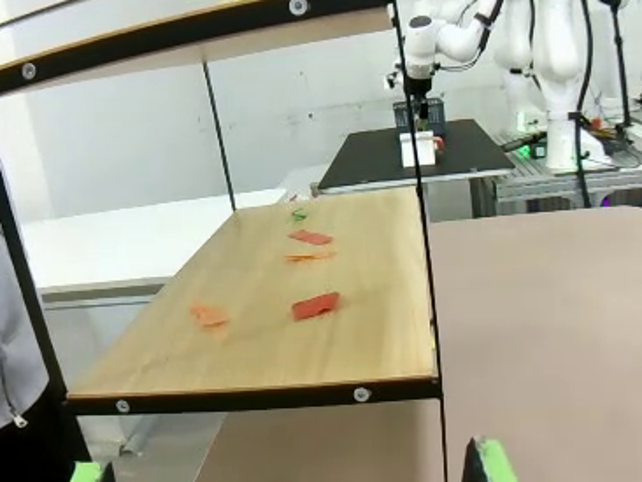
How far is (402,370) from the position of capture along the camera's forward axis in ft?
0.990

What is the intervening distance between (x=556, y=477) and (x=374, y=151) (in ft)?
6.436

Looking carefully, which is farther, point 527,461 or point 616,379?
point 616,379

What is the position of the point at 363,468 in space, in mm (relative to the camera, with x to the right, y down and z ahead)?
(37, 179, 481)

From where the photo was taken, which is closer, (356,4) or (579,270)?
(356,4)

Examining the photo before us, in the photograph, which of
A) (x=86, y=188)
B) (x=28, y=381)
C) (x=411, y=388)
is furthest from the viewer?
(x=86, y=188)

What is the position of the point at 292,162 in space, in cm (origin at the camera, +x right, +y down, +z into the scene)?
(-15.6, -43.9, 351.0)

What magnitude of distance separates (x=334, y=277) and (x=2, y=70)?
0.845 ft

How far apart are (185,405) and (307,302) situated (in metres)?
0.118

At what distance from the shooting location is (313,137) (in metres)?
3.461

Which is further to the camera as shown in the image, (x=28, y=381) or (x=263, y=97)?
(x=263, y=97)

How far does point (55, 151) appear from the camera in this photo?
6.304 feet

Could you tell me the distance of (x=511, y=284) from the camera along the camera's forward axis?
783mm

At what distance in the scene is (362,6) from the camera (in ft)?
0.801

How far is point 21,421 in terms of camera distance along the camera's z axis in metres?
0.596

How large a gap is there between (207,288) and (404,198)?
0.783 feet

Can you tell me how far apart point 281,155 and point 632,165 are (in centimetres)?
204.7

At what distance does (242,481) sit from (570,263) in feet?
1.813

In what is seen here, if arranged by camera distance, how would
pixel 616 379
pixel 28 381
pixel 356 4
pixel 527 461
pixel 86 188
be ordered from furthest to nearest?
1. pixel 86 188
2. pixel 28 381
3. pixel 616 379
4. pixel 527 461
5. pixel 356 4

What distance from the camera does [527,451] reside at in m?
0.468

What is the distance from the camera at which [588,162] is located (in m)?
1.855

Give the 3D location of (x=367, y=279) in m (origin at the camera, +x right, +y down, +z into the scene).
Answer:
(0.031, 0.026, 0.425)

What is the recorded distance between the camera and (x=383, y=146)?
2.383 m
